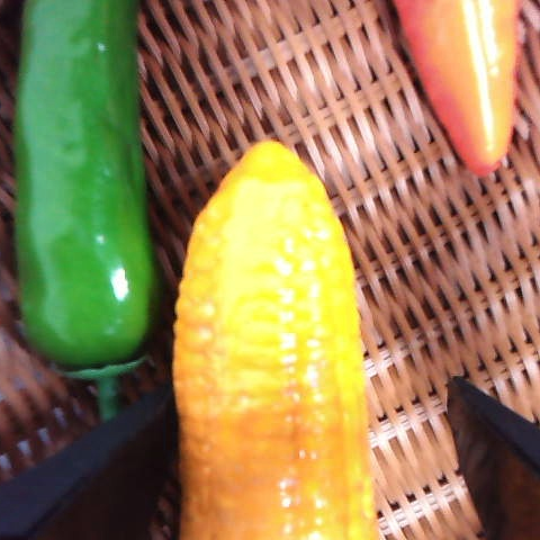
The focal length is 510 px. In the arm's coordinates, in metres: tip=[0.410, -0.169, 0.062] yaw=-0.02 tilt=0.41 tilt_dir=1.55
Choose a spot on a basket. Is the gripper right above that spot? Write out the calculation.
Basket: pixel (453, 281)
Going straight down, the gripper lands at: (319, 393)
Error right in the picture ≈ 0.038 m
Error up in the picture ≈ 0.028 m
Picture right, in the arm's axes = (cos(yaw), sin(yaw)) = (cos(-0.02), sin(-0.02)) = (1.000, -0.020)
Picture up, in the arm's axes = (-sin(yaw), cos(yaw)) = (0.020, 1.000)
Move = error right · picture right + error up · picture up = 0.038 · (1.000, -0.020) + 0.028 · (0.020, 1.000) = (0.039, 0.027) m
Goal = tip + move = (0.410, -0.169) + (0.039, 0.027) = (0.449, -0.142) m
Distance to move = √(0.039² + 0.027²) = 0.047 m
Lined up (within 0.02 m)? 0.047 ≥ 0.02, so no
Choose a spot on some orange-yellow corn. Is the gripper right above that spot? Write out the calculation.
Orange-yellow corn: pixel (273, 371)
Going straight down, the gripper lands at: (319, 393)
Error right in the picture ≈ -0.008 m
Error up in the picture ≈ 0.010 m
Picture right, in the arm's axes = (cos(yaw), sin(yaw)) = (cos(-0.02), sin(-0.02)) = (1.000, -0.020)
Picture up, in the arm's axes = (-sin(yaw), cos(yaw)) = (0.020, 1.000)
Move = error right · picture right + error up · picture up = -0.008 · (1.000, -0.020) + 0.010 · (0.020, 1.000) = (-0.008, 0.010) m
Goal = tip + move = (0.410, -0.169) + (-0.008, 0.010) = (0.402, -0.159) m
Distance to move = √((-0.008)² + 0.010²) = 0.013 m
Lined up (within 0.02 m)? 0.013 < 0.02, so yes
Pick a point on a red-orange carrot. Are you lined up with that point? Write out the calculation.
Red-orange carrot: pixel (467, 68)
Going straight down, the gripper lands at: (319, 393)
Error right in the picture ≈ 0.036 m
Error up in the picture ≈ 0.079 m
Picture right, in the arm's axes = (cos(yaw), sin(yaw)) = (cos(-0.02), sin(-0.02)) = (1.000, -0.020)
Picture up, in the arm's axes = (-sin(yaw), cos(yaw)) = (0.020, 1.000)
Move = error right · picture right + error up · picture up = 0.036 · (1.000, -0.020) + 0.079 · (0.020, 1.000) = (0.038, 0.078) m
Goal = tip + move = (0.410, -0.169) + (0.038, 0.078) = (0.448, -0.091) m
Distance to move = √(0.038² + 0.078²) = 0.087 m
Lined up (within 0.02 m)? 0.087 ≥ 0.02, so no
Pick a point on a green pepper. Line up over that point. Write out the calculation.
Green pepper: pixel (77, 191)
Going straight down, the gripper lands at: (319, 393)
Error right in the picture ≈ -0.053 m
Error up in the picture ≈ 0.047 m
Picture right, in the arm's axes = (cos(yaw), sin(yaw)) = (cos(-0.02), sin(-0.02)) = (1.000, -0.020)
Picture up, in the arm's axes = (-sin(yaw), cos(yaw)) = (0.020, 1.000)
Move = error right · picture right + error up · picture up = -0.053 · (1.000, -0.020) + 0.047 · (0.020, 1.000) = (-0.052, 0.048) m
Goal = tip + move = (0.410, -0.169) + (-0.052, 0.048) = (0.358, -0.121) m
Distance to move = √((-0.052)² + 0.048²) = 0.071 m
Lined up before moving (within 0.02 m)? 0.071 ≥ 0.02, so no
